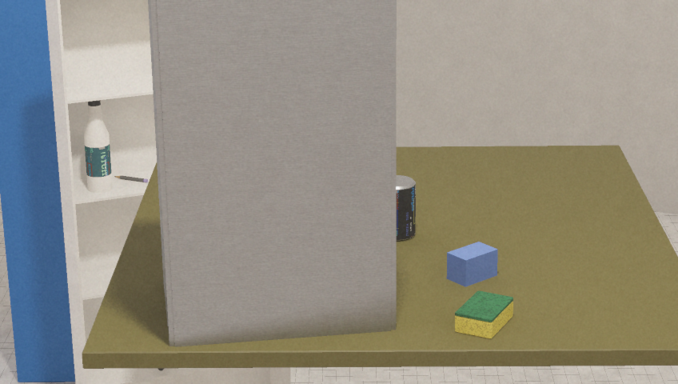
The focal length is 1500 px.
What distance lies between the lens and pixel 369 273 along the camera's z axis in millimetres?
2431

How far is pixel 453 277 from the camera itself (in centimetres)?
265.7

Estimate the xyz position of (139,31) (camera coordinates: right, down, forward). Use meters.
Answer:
(-0.488, -0.392, 3.680)

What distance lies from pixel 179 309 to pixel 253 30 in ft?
1.54

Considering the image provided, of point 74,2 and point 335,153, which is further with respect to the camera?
point 74,2

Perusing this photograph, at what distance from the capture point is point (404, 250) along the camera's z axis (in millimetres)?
2800

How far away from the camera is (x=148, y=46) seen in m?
3.70

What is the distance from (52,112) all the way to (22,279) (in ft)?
1.66

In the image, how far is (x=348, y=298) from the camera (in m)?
2.44

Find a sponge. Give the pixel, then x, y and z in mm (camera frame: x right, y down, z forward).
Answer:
(484, 314), at (236, 199, 2442)

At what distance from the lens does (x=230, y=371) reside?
160.32 inches

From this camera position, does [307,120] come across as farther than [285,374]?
No

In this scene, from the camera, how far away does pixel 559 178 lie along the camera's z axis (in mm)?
3173

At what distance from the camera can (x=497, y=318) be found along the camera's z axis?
2.45m

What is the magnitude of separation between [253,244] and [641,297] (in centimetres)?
69.4

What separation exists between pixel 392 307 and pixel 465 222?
1.698ft

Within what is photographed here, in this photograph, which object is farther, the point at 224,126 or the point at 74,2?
the point at 74,2

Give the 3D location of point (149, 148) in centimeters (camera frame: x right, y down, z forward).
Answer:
(-47.6, -11.0, 378.5)
